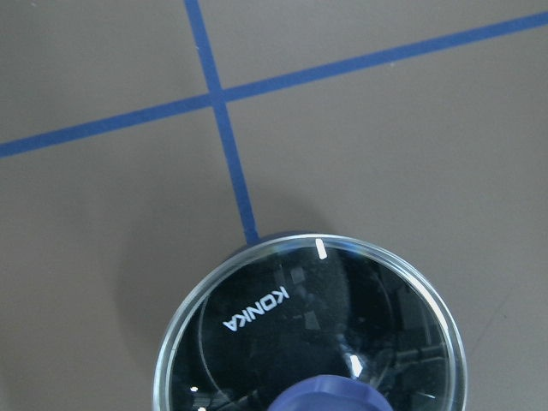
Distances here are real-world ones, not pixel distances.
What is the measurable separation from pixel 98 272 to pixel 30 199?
0.073 meters

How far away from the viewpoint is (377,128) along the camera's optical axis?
30.4cm

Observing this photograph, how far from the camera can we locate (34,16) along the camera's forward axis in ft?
0.938

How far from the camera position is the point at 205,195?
0.300 meters

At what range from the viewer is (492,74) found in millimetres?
307

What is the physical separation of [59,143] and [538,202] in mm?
371

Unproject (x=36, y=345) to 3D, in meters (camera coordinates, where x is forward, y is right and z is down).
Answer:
(0.299, -0.180, 0.105)

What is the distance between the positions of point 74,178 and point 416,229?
0.262 meters

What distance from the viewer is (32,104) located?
28.9cm

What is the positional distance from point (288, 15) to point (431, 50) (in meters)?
0.111

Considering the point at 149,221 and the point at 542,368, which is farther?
the point at 542,368

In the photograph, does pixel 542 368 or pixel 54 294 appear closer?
pixel 54 294

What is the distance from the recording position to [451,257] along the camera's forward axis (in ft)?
1.029

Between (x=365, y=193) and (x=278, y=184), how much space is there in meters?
0.067

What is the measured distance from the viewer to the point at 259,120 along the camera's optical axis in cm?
29.9

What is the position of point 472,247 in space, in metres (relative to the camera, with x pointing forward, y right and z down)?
(0.314, 0.157, 0.032)

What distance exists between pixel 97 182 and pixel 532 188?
336 millimetres

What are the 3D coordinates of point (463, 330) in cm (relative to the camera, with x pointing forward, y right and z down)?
(31.8, 15.2, 9.8)

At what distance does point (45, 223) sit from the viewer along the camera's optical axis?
11.59 inches

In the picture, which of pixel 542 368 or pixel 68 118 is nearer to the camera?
pixel 68 118

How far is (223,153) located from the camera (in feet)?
0.980
